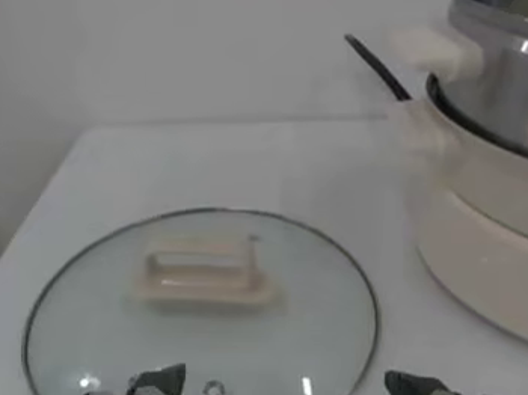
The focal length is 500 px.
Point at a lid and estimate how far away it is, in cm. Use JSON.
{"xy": [222, 291], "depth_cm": 38.4}
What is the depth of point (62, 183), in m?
0.580
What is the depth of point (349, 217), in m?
0.510
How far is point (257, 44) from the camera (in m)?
0.624
